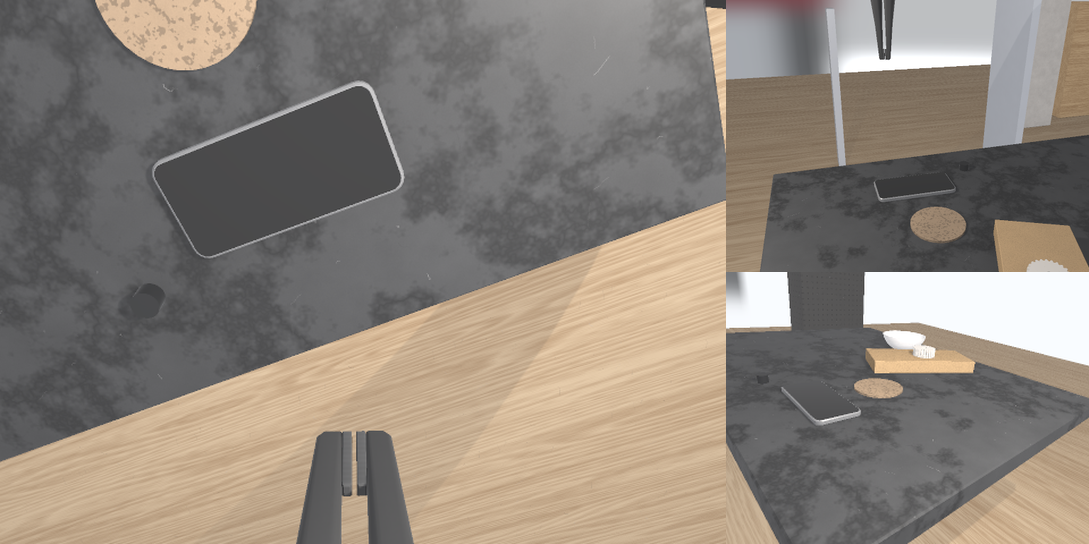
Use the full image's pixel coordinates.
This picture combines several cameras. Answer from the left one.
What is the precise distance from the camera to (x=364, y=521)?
5.168 feet

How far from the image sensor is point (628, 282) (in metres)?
1.235

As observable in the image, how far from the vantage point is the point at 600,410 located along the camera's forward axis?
139.9cm

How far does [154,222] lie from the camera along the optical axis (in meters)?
0.390

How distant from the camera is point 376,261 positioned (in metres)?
0.405

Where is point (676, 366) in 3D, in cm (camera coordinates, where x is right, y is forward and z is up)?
(72.8, 133.9, -22.1)

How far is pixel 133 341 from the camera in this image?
17.14 inches

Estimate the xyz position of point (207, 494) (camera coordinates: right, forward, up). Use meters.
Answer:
(-0.411, 1.526, -0.592)

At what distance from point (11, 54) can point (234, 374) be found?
25.9cm

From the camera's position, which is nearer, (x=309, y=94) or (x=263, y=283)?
(x=309, y=94)

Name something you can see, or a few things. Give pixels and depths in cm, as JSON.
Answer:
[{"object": "cap", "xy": [148, 300], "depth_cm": 40.2}, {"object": "phone", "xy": [281, 171], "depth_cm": 36.6}]

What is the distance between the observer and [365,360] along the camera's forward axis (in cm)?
132.6

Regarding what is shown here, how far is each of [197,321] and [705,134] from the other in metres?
0.368

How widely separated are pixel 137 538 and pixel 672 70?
1732mm

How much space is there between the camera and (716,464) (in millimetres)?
1483

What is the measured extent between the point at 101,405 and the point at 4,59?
0.866ft

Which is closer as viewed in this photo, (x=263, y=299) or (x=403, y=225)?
(x=403, y=225)

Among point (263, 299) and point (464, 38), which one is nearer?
point (464, 38)
